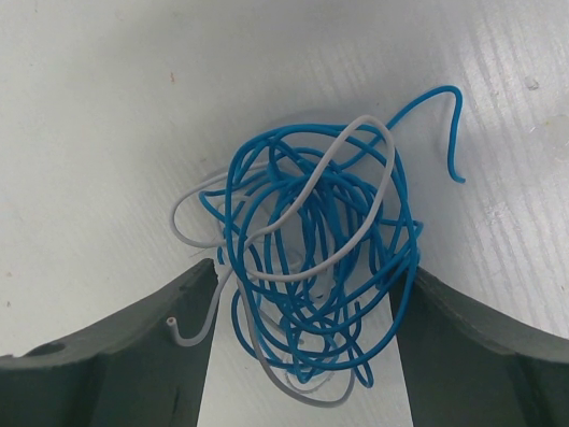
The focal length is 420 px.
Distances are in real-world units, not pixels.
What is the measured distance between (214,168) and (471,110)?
0.090 meters

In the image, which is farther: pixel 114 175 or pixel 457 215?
pixel 114 175

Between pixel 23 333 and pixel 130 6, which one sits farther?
pixel 23 333

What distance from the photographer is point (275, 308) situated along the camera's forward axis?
15.7 centimetres

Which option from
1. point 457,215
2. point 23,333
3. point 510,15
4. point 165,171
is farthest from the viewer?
point 23,333

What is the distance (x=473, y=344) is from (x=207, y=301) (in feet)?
0.273

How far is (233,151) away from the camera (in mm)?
151

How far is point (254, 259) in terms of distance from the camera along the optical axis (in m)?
0.150

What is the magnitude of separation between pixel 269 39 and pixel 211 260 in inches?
3.01

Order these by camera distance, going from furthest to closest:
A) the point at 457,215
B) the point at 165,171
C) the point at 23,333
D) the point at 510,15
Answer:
the point at 23,333 → the point at 165,171 → the point at 457,215 → the point at 510,15

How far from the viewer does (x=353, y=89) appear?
13.4cm

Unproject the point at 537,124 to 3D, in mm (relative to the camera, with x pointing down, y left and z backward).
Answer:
(-27, -77, -124)

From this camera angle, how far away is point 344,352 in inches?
6.29

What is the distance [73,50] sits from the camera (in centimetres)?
15.5

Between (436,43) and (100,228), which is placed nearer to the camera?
(436,43)

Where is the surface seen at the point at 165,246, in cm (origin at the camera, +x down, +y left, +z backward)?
(1.3, 4.8, -17.1)

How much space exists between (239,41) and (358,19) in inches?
1.55

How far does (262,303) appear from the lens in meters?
0.161

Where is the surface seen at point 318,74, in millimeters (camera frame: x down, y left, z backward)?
(-45, -11, -136)

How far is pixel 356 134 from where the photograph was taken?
13.8cm

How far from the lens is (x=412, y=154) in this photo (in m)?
0.136

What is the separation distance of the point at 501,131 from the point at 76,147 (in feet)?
0.505

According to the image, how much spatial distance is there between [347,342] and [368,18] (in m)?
0.108
